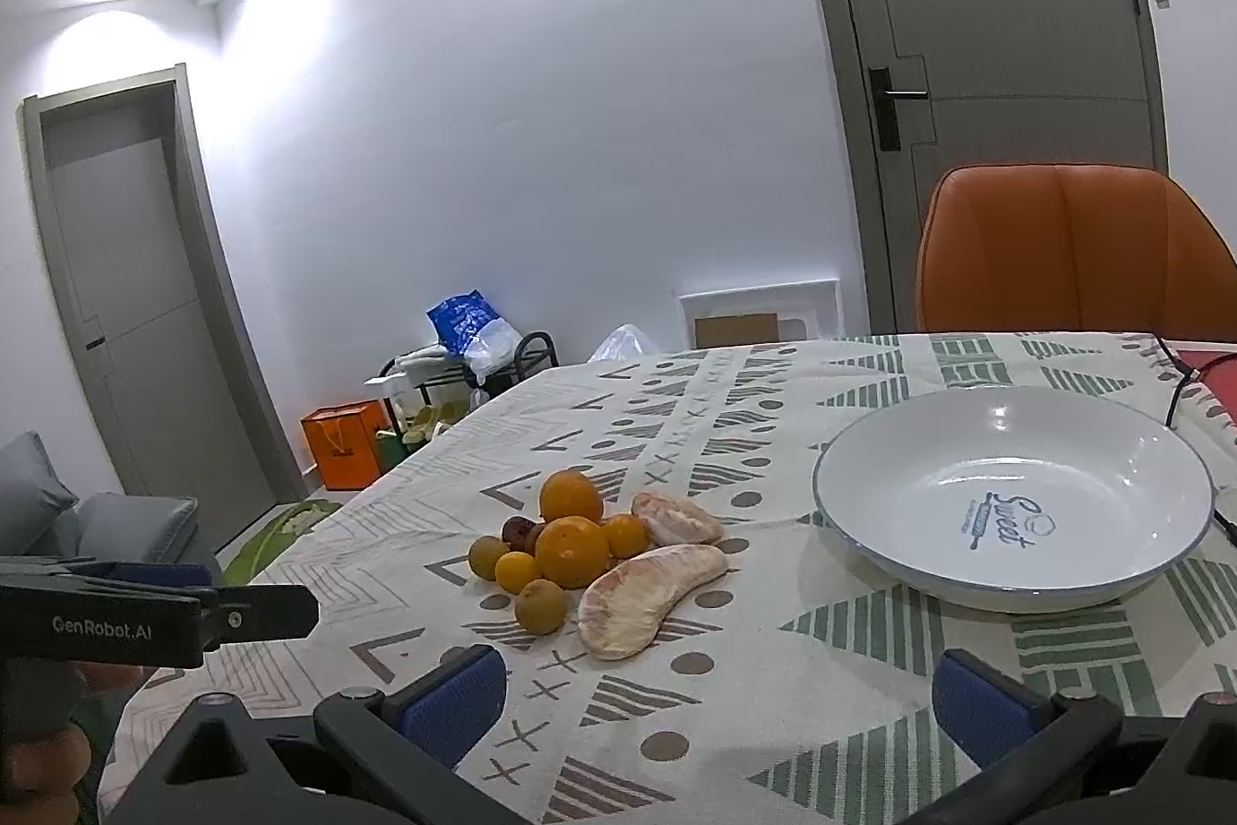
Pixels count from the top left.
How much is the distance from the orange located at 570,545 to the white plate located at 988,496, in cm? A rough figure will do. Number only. 23
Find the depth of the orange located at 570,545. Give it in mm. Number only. 344
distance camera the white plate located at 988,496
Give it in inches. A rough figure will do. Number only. 14
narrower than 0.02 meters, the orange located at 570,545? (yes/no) no
